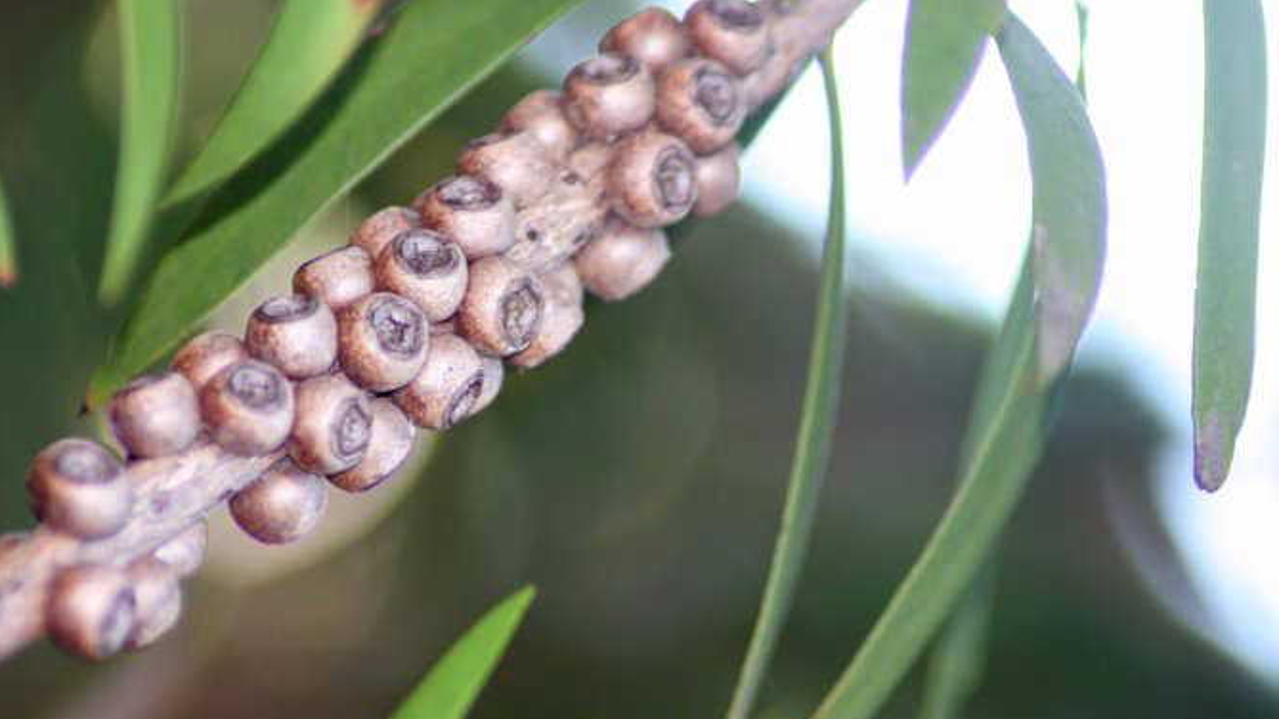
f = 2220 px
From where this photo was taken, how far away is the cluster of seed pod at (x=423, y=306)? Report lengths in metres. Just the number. 0.127
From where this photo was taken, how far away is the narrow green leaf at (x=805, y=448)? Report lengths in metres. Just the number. 0.147
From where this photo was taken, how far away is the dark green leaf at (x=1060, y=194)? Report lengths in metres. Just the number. 0.119
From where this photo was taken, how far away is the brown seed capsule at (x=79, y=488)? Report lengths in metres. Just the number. 0.111
